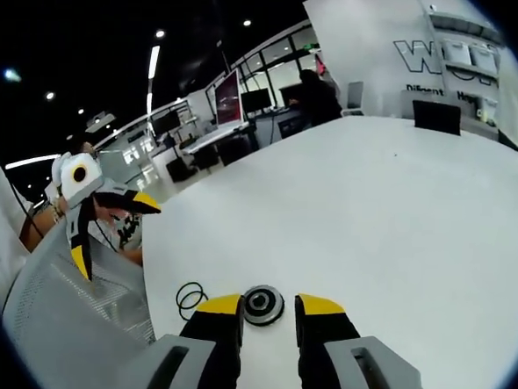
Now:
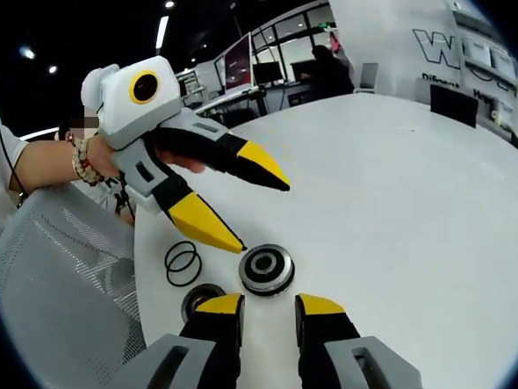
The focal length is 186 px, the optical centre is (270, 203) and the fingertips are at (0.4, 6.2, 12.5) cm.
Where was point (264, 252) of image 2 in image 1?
[259, 292]
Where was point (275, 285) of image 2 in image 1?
[269, 316]
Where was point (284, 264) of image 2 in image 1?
[276, 301]
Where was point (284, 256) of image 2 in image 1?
[276, 295]
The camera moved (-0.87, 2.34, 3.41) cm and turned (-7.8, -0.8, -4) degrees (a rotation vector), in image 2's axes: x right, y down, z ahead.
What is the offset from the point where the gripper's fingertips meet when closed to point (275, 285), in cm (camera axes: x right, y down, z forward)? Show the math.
Match in image 1: (269, 316)
Lens distortion: too large to triangulate
Estimated depth ≈ 12.1 cm
Right of the camera ≈ 0.3 cm
Down from the camera ≈ 5.7 cm
Offset = (right, down, depth) − fingertips = (0.3, 5.7, 12.1) − (0.4, 6.2, 12.5) = (-0.1, -0.5, -0.4) cm
Is that point where the fingertips would close? yes
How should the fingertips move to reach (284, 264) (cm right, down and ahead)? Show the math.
Match in image 1: (276, 301)
Lens distortion: too large to triangulate
Estimated depth ≈ 13.1 cm
Right of the camera ≈ 1.0 cm
Down from the camera ≈ 4.5 cm
Offset = (right, down, depth) − fingertips = (1.0, 4.5, 13.1) − (0.4, 6.2, 12.5) = (0.6, -1.7, 0.6) cm
Is that point where the fingertips would close? maybe
